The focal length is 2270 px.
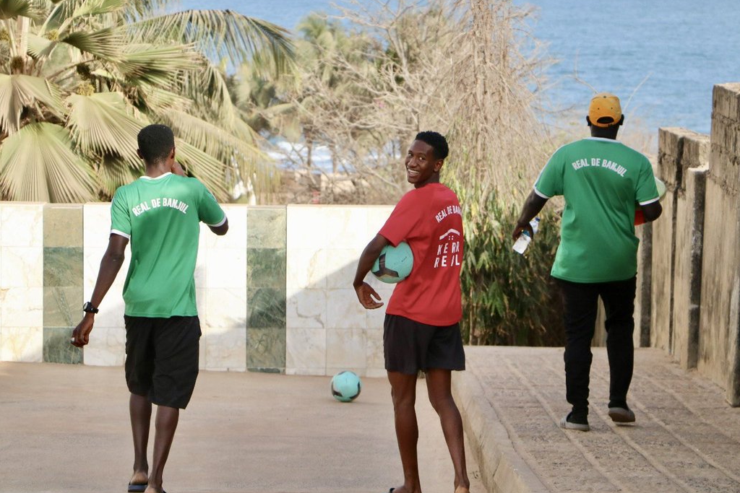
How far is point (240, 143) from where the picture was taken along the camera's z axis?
115 ft

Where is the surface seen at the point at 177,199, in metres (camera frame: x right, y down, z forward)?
(-0.95, -0.23, 11.21)

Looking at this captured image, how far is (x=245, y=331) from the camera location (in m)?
22.0

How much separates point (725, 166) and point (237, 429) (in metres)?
3.99

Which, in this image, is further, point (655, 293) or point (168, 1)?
point (168, 1)

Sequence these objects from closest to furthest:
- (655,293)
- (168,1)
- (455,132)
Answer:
(655,293), (455,132), (168,1)

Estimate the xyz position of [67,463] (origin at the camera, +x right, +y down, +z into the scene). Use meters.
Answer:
(-1.75, 1.26, 13.14)

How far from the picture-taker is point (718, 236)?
16462 mm

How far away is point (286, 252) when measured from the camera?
71.7 feet

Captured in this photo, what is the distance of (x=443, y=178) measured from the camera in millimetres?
24643

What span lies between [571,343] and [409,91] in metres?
32.5

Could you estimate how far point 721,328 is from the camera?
15900mm

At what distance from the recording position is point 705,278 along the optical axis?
17.1m

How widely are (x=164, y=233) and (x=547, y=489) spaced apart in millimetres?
2329

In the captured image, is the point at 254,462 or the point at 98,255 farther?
the point at 98,255

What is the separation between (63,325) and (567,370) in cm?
995

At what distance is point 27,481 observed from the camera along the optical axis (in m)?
12.2

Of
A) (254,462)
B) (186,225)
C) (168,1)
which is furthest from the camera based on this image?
(168,1)

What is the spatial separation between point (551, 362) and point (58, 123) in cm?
1123

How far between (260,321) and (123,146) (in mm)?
5287

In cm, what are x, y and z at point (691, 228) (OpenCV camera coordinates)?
(249, -14, 1760)

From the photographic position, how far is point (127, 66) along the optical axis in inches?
1093

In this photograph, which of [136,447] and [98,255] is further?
[98,255]
